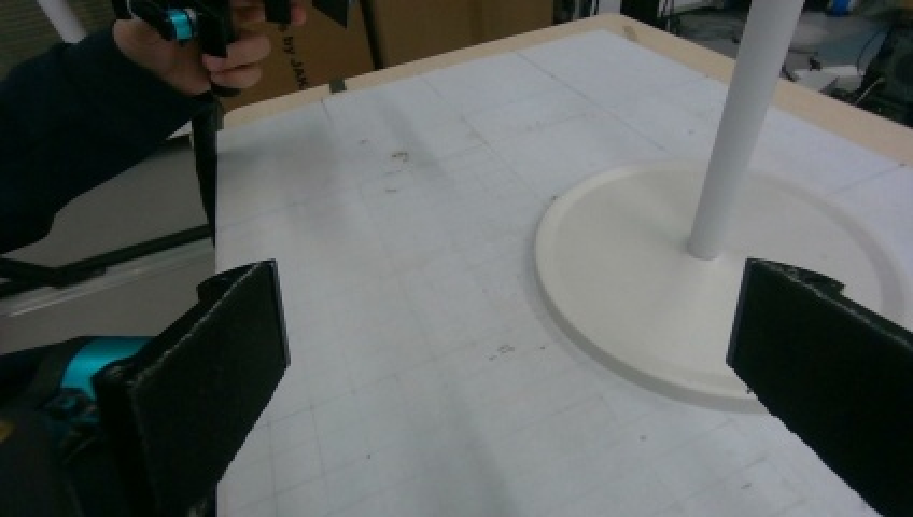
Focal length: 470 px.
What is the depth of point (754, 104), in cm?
21.9
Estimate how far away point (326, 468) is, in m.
0.226
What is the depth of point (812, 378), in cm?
7.1
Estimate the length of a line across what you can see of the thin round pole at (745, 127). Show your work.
Actual span ~ 1.8 cm
Endpoints: (723, 120), (759, 132)
Span in pixels = sqrt((759 - 723)**2 + (132 - 120)**2) = 38 px
